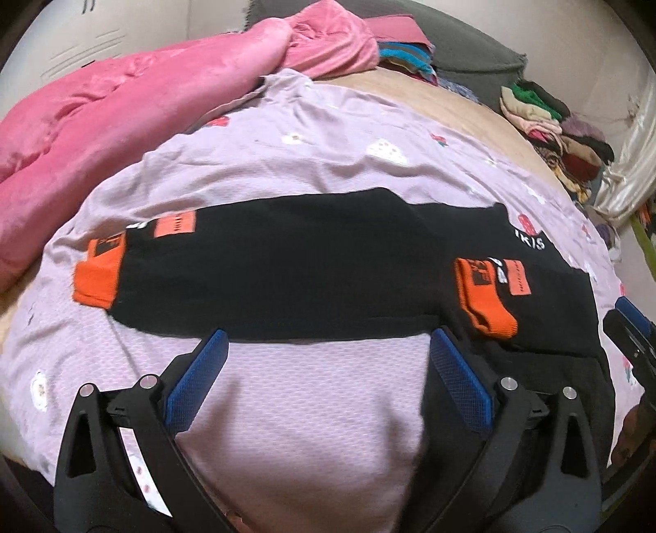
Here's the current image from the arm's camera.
the point at [304, 151] to the point at [340, 464] straight line (cm)	34.9
estimated depth of the point at [507, 89] (cm)	120.2
range to the point at [268, 207] (cm)	23.0
